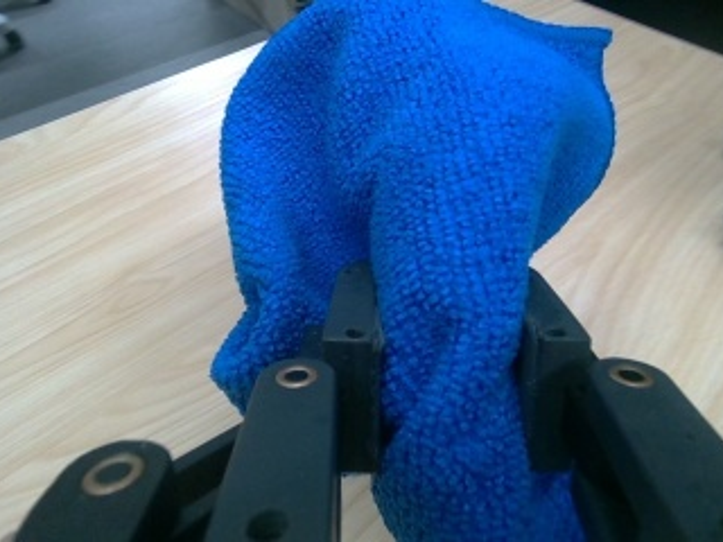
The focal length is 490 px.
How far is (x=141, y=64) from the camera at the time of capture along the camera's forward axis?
5.043ft

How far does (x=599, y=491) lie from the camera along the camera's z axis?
2.55 inches

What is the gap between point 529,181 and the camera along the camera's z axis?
0.087 meters

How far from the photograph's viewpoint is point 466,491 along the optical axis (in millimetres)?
78

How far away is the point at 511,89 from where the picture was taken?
9.2cm

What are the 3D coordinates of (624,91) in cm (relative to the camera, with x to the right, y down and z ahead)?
(21.4, -14.6, 38.7)

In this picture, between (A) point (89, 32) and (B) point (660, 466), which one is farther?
(A) point (89, 32)

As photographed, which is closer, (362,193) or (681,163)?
(362,193)

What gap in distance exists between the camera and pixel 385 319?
8.6 centimetres

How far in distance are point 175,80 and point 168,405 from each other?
0.279 meters

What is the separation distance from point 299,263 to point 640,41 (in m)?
0.477

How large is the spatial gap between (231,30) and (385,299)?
1.847 m

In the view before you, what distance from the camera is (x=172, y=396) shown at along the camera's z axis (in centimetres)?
22.6

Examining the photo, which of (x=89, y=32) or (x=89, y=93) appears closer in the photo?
(x=89, y=93)

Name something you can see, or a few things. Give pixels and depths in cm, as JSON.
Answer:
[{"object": "cloth", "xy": [434, 204], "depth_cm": 8.6}]

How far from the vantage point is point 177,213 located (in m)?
0.300

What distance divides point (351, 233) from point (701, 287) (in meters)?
0.245

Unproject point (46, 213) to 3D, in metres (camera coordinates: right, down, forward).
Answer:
(-0.189, -0.035, 0.301)
